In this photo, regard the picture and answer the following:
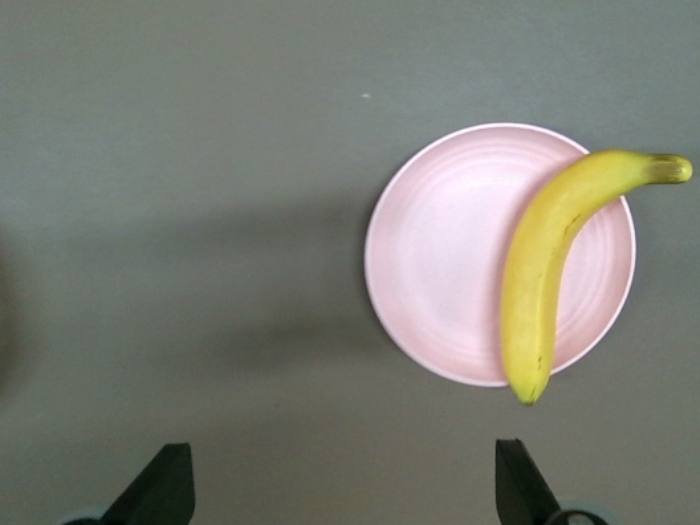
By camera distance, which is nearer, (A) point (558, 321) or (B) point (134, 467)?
(A) point (558, 321)

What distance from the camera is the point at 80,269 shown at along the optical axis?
433 millimetres

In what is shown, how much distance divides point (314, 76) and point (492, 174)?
0.498ft

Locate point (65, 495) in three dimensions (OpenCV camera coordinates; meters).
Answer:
(-0.256, 0.210, 0.474)

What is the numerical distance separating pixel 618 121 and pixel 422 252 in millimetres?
175

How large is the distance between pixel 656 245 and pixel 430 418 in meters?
0.226

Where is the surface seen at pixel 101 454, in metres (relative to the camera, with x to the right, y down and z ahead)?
(-0.219, 0.169, 0.462)

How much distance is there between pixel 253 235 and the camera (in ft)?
1.353

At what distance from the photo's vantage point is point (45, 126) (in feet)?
1.360

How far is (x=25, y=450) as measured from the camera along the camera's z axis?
1.540 ft

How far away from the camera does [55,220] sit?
428 mm

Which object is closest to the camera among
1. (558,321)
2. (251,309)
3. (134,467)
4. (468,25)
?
(468,25)

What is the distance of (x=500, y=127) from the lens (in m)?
0.363

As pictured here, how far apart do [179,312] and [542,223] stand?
0.970 feet

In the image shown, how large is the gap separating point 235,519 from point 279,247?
250 mm

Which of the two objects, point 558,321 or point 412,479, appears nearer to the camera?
point 558,321

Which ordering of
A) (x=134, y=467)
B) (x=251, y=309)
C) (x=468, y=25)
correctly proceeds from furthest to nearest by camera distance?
(x=134, y=467) > (x=251, y=309) > (x=468, y=25)

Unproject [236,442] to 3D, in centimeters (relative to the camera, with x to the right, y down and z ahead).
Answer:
(-9.7, 15.5, 44.7)

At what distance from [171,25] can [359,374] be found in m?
0.307

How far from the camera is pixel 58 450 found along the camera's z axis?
1.529 ft

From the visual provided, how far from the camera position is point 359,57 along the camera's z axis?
14.96 inches

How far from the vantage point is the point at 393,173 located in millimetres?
393
